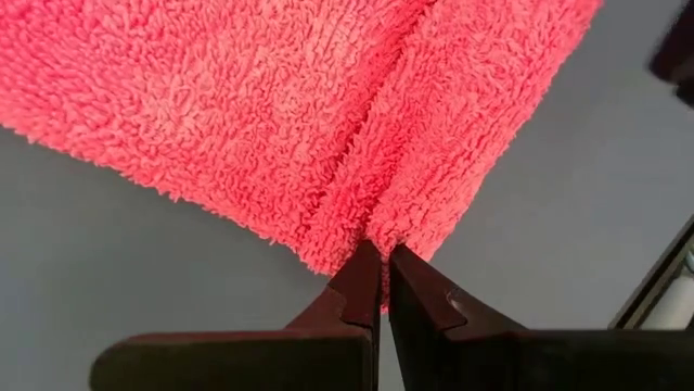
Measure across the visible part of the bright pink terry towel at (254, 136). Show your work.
Actual span: about 14.3 cm
Edges: (27, 136), (512, 136)
Apparent span = 512 - 27 = 485 px
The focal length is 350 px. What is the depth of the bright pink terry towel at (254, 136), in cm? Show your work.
Depth = focal length * actual span / apparent span = 350 * 14.3 / 485 = 10.3 cm
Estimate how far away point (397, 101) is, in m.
0.115
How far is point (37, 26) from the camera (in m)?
0.089
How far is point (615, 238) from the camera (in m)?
0.194
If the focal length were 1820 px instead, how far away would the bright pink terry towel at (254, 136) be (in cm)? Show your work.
Depth = focal length * actual span / apparent span = 1820 * 14.3 / 485 = 53.7 cm
